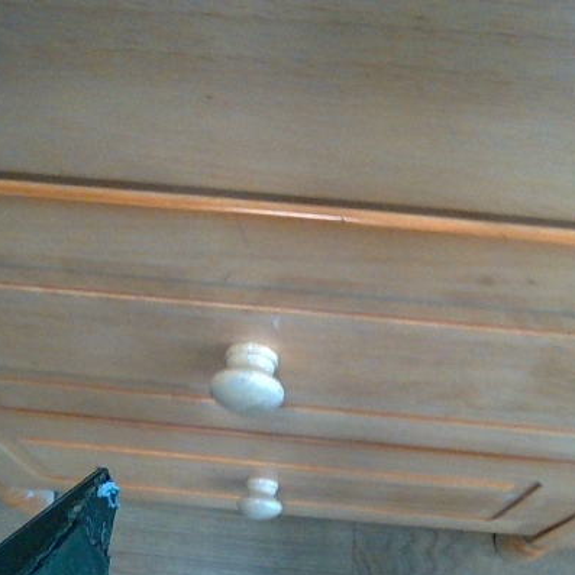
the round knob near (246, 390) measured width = 2cm
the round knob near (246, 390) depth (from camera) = 19cm
